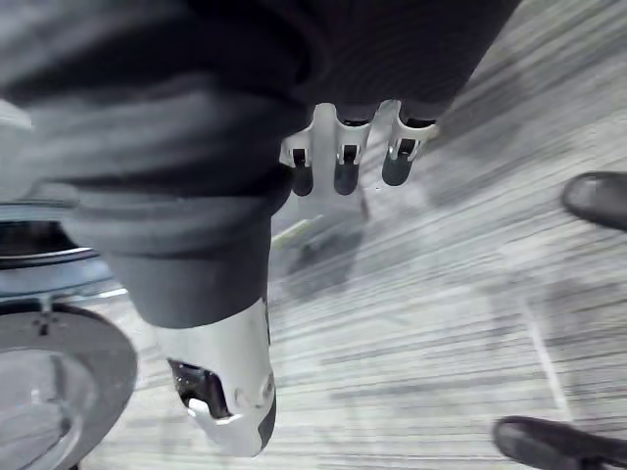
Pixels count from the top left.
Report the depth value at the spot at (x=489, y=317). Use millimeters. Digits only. 470
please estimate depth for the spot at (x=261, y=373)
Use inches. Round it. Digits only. 6
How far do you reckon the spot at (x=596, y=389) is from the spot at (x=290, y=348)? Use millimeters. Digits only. 518
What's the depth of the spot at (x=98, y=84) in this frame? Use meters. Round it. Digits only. 0.10
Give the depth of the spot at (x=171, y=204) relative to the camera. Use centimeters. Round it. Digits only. 11
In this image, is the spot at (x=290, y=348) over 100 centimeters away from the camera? No.
